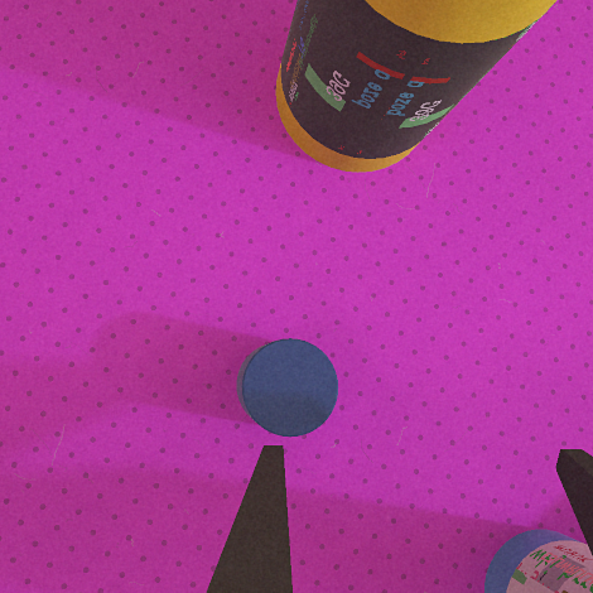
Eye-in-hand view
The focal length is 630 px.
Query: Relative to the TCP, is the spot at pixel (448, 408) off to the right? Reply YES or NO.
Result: YES
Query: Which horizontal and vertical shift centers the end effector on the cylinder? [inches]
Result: left 1.3 inches; up 0.0 inches
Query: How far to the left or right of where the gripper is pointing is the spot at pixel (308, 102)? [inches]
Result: left 1.0 inches
